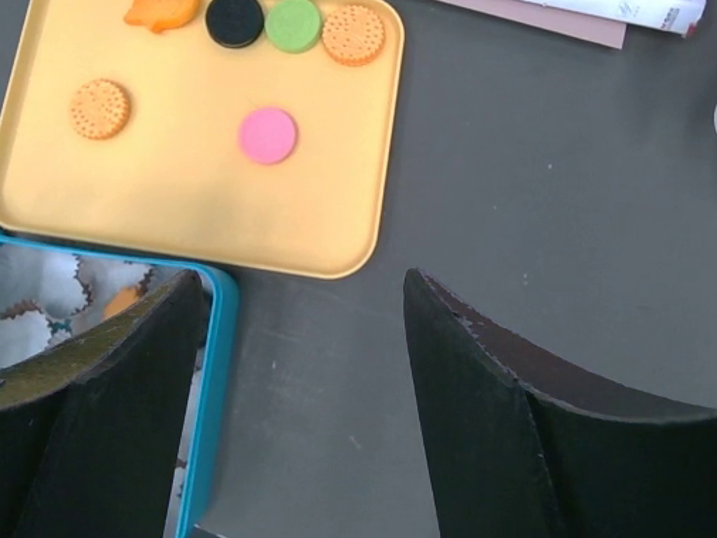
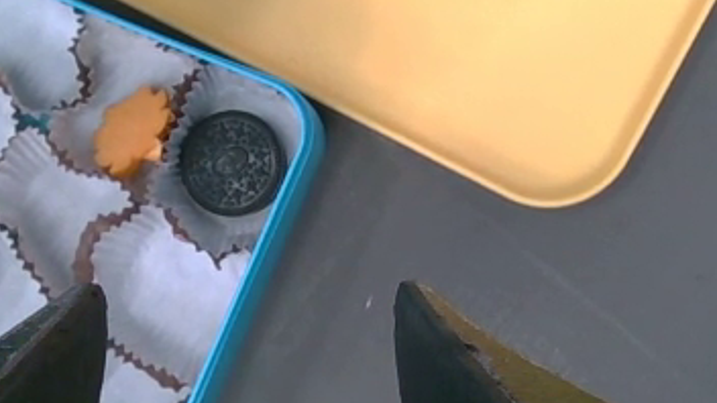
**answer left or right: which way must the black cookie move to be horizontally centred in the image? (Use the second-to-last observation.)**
Right

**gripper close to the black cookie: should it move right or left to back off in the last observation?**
Right

